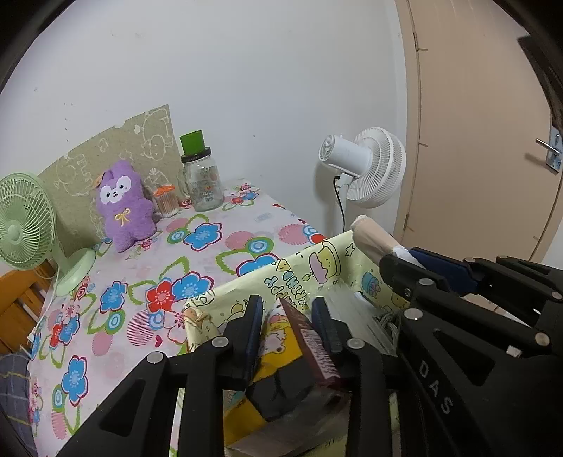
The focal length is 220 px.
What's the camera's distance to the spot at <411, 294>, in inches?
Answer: 3.6 in
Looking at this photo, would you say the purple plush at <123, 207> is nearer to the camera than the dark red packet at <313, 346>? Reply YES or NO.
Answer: NO
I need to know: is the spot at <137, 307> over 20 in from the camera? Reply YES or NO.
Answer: NO
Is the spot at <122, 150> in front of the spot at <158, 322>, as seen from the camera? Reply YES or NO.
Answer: NO
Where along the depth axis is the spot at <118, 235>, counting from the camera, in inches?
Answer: 15.2 in
